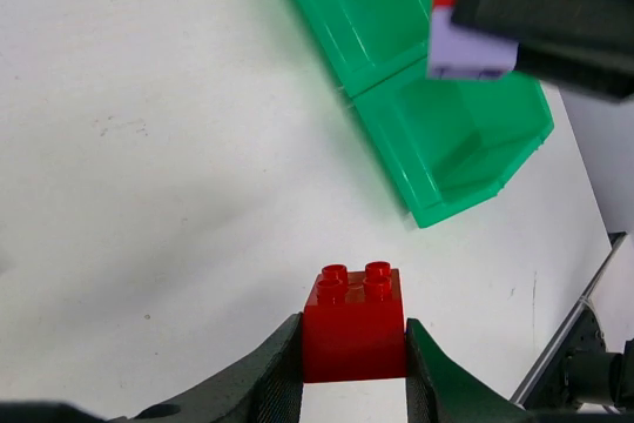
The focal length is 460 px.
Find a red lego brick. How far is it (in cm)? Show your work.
Location: (353, 317)
Edges: (303, 324), (403, 319)
Span in pixels = sqrt((403 - 303)**2 + (324 - 319)**2) = 100 px
Physical span ~ 3.0 cm
Distance from the camera = focal length * physical span / span in pixels = 460 * 3.0 / 100 = 13.8 cm
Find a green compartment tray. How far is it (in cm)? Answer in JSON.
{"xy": [452, 139], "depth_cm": 46.5}
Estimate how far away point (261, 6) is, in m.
0.339
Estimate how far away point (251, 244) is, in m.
0.318
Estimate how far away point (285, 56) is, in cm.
34.9
